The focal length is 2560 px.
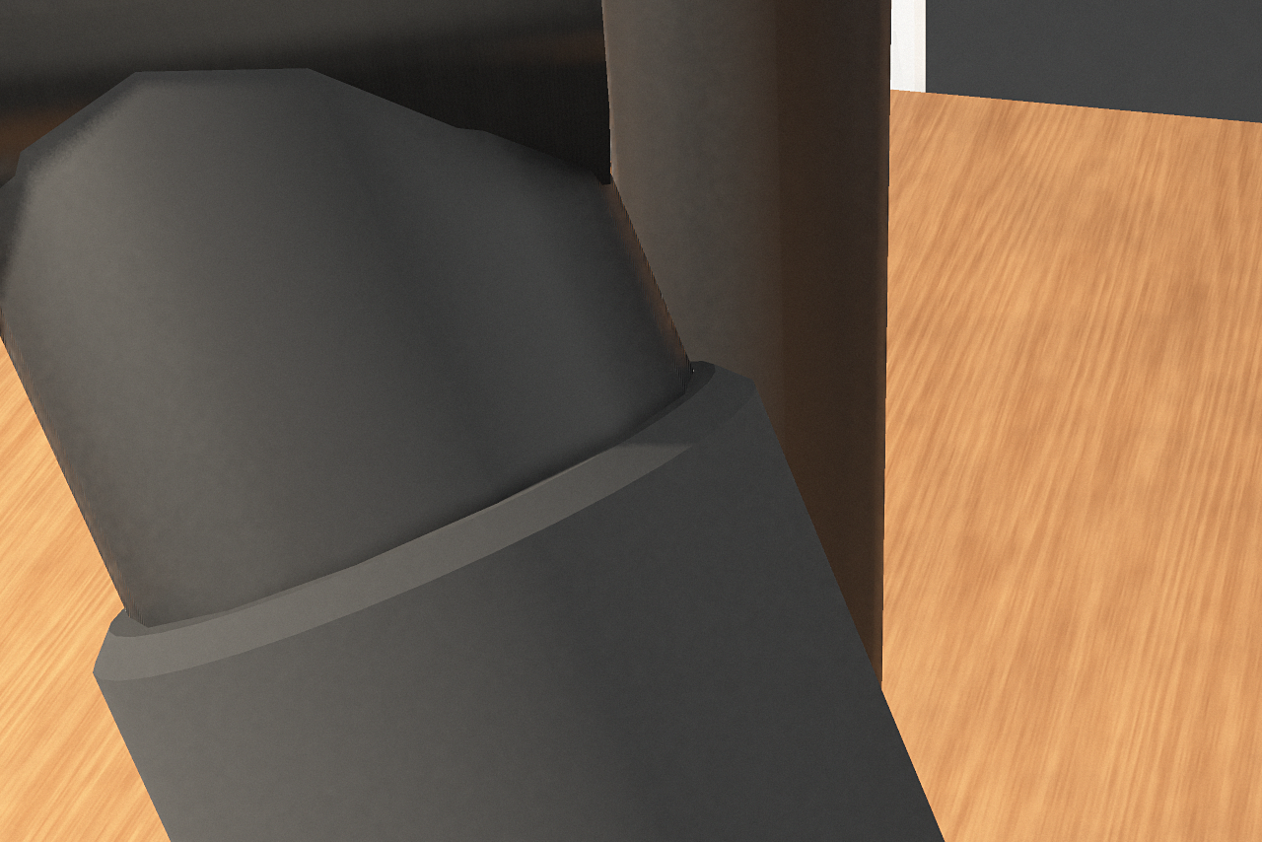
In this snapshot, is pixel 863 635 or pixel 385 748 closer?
pixel 385 748

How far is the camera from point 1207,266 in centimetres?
130.2

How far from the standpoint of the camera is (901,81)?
1.586 metres

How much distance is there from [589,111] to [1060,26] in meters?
2.769

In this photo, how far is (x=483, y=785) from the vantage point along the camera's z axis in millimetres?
221

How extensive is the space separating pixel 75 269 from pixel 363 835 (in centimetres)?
5.5

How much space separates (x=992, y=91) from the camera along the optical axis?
9.210ft

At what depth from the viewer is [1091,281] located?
51.12 inches

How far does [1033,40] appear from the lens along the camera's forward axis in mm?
2893

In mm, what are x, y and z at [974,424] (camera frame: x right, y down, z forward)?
(162, 2, 1208)

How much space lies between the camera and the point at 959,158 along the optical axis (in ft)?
4.612

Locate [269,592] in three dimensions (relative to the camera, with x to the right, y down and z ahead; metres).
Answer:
(-0.032, 0.015, 0.226)

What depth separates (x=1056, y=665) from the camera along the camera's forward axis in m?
1.069

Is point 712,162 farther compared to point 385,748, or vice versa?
point 712,162

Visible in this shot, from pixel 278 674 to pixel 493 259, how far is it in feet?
0.134

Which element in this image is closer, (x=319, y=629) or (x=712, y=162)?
(x=319, y=629)

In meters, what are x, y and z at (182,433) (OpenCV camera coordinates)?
(-0.039, 0.001, 0.224)

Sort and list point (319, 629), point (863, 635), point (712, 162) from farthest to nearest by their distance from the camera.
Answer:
point (863, 635) > point (712, 162) > point (319, 629)

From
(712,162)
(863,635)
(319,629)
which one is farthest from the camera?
(863,635)

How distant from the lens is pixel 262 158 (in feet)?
0.717

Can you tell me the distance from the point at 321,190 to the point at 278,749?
49 millimetres

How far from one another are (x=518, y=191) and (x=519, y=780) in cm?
5.2

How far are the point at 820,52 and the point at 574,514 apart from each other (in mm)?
299
